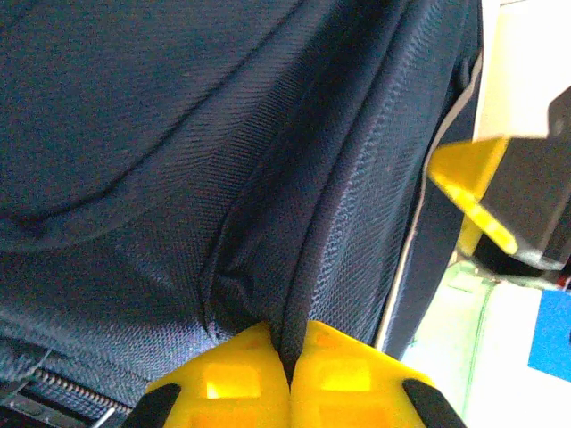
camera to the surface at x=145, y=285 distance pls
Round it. The surface at x=145, y=285 sits about 0.09 m away.
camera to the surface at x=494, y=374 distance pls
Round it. The surface at x=494, y=374 sits about 0.47 m away.
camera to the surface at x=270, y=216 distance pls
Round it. The surface at x=270, y=216 sits about 0.09 m away.
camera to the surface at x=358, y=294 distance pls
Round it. The surface at x=358, y=294 sits about 0.12 m away.
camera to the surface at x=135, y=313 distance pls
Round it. The surface at x=135, y=313 sits about 0.09 m away.
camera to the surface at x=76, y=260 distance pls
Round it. The surface at x=76, y=260 sits about 0.08 m away.
